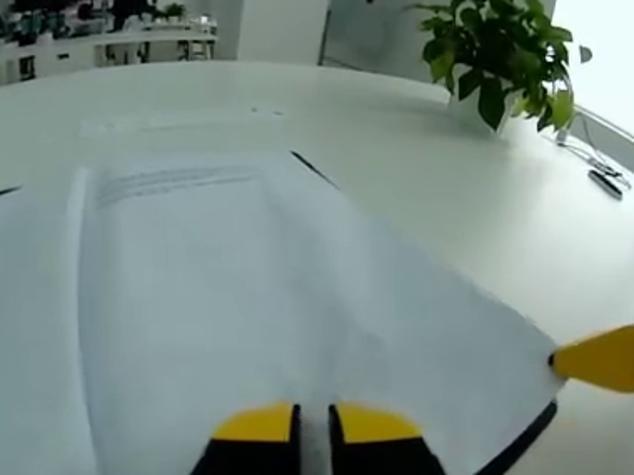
Looking through the camera, the spot at x=197, y=105 is about 46.1 cm away.
Relative to the camera, the spot at x=546, y=455 sits at a depth of 11.7 cm.
Of the spot at x=241, y=100 and the spot at x=184, y=274, nearest the camera position is the spot at x=184, y=274.
Seen from the camera, the spot at x=312, y=417 lies at a depth of 11.7 cm.
